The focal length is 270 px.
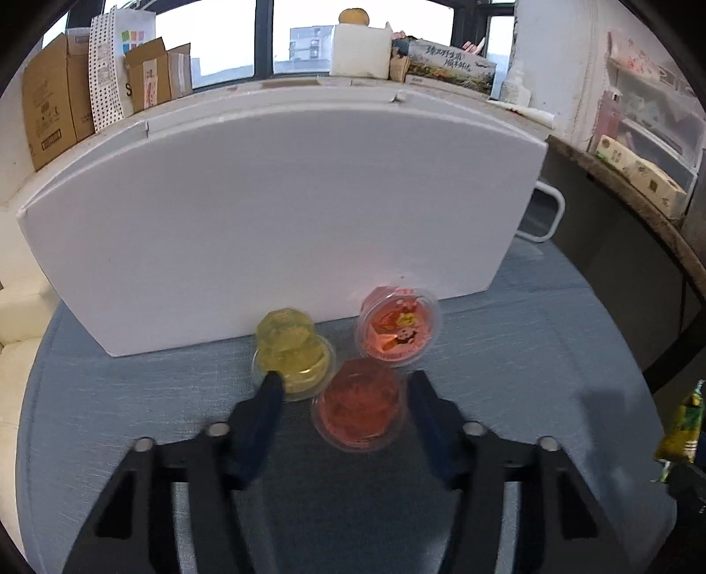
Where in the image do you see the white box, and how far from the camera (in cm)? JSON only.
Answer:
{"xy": [283, 221], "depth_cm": 10.4}

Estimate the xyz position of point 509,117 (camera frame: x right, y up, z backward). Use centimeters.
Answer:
(32.9, 38.3, -37.9)

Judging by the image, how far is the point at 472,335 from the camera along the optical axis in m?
0.16

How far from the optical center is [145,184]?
0.07 metres

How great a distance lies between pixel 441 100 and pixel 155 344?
290mm

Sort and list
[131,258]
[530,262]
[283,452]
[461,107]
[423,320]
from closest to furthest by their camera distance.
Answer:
[131,258] → [283,452] → [423,320] → [461,107] → [530,262]

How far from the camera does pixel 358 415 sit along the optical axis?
11.0 centimetres

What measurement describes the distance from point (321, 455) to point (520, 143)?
180 millimetres

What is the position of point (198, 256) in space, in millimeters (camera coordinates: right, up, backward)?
(-65, 21, -103)

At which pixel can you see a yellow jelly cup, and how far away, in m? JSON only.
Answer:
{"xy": [291, 349], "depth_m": 0.123}

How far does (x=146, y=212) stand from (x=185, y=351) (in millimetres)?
92

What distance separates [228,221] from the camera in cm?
9.6

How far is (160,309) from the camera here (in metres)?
0.12

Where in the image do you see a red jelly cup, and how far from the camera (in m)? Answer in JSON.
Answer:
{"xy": [360, 404], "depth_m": 0.110}

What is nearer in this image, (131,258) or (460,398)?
(131,258)

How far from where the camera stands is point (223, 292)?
0.402ft

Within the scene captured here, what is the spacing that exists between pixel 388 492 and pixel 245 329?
11.5 centimetres

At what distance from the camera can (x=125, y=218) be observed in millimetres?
77

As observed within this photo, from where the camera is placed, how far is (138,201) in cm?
7.4

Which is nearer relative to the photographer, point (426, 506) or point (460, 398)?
point (426, 506)
